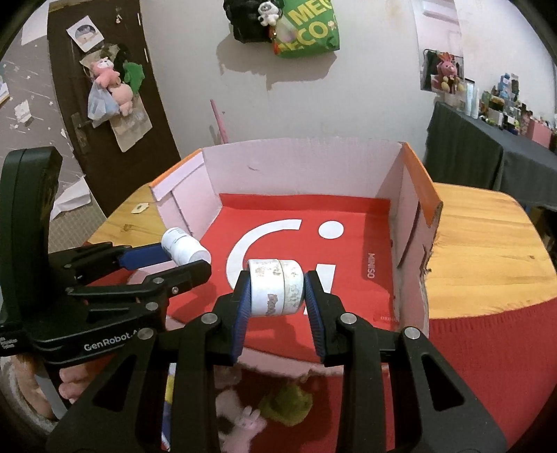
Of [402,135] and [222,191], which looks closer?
[222,191]

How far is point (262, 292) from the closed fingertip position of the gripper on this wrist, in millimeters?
23

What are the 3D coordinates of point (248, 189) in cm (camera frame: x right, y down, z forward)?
(-4.3, -4.9, 31.8)

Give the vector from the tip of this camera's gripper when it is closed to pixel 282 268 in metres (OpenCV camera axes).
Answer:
(0.002, -0.011, -0.012)

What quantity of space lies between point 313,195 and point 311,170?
0.116ft

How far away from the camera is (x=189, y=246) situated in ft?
0.504

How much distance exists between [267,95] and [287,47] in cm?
36.7

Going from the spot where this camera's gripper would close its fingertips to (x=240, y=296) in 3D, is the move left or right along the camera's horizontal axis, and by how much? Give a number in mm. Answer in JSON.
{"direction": "left", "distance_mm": 18}

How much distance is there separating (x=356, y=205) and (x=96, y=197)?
1.350 meters

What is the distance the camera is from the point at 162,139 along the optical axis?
1.410 meters

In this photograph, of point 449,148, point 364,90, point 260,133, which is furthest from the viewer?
point 260,133

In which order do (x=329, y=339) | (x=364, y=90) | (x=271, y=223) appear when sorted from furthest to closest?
(x=364, y=90)
(x=271, y=223)
(x=329, y=339)

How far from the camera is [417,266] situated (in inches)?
5.87

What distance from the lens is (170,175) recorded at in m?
0.241

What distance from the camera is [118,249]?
147mm

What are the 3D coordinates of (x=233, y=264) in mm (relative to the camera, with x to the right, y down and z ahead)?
(-53, 51, 254)

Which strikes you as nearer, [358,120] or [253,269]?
[253,269]

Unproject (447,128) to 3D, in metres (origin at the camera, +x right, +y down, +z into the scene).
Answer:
(0.830, -0.458, 0.727)

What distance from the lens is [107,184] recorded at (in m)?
1.001

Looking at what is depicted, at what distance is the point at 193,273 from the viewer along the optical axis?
0.142 meters

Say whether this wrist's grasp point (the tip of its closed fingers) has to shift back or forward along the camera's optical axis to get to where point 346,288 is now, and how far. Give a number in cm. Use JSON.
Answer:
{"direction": "forward", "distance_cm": 7.2}

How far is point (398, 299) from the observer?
0.574 ft

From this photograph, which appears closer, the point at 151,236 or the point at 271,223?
the point at 271,223

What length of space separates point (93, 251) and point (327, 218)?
276 mm

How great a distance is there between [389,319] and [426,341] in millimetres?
120

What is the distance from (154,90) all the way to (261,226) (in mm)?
1628

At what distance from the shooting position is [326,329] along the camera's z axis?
72 millimetres
